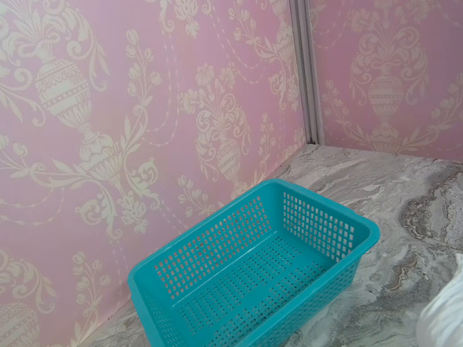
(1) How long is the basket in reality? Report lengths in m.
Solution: ~0.368 metres
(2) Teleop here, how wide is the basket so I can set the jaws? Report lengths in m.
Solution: ~0.252 metres
